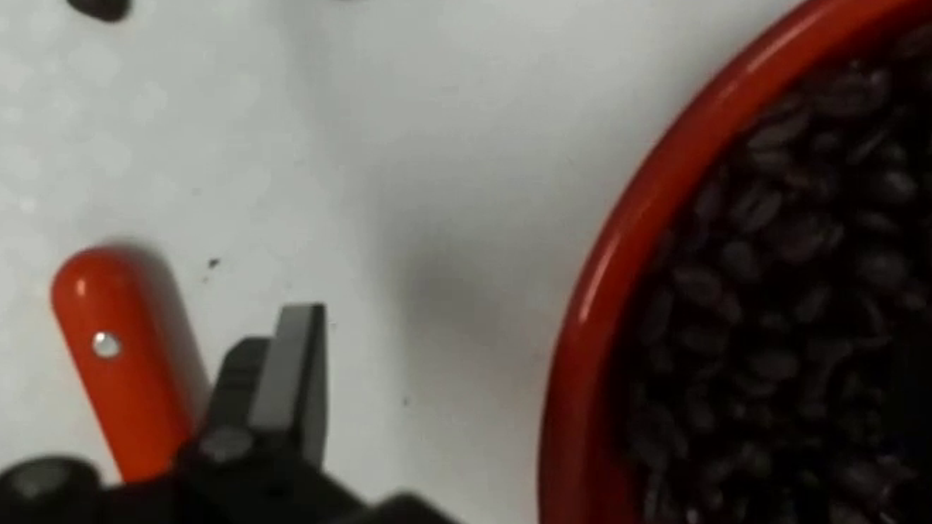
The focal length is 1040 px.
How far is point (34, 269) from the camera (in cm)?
19.7
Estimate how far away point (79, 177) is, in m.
0.194
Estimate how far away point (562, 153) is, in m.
0.195
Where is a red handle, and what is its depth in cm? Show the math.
Position in the image: (115, 343)
Edges: (80, 379), (164, 345)
Apparent size = √((164 − 80)² + (379 − 345)²) = 91 px
Real size ≈ 1.6 cm
Distance from the camera = focal length × real size / apparent size = 1040 × 1.6 / 91 = 18.3 cm
